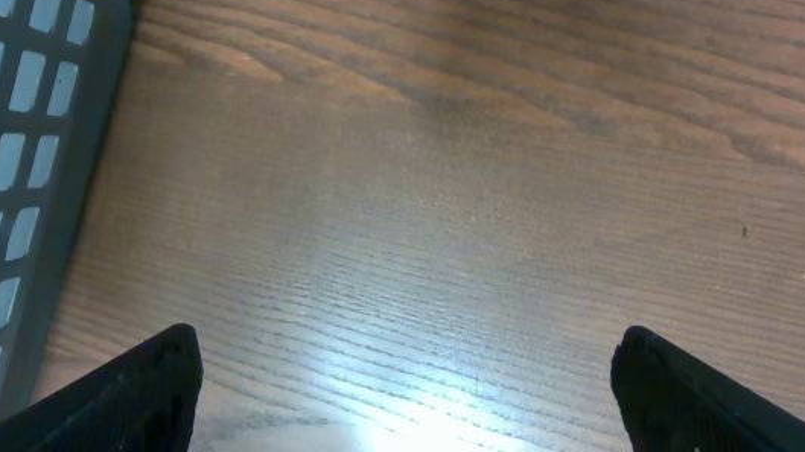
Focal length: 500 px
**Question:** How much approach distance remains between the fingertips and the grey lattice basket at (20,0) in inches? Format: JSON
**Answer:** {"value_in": 5.5}

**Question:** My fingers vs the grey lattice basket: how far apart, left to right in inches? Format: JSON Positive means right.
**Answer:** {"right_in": -6.1}

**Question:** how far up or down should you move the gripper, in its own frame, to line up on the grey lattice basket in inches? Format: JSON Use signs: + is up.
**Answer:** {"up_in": 2.0}

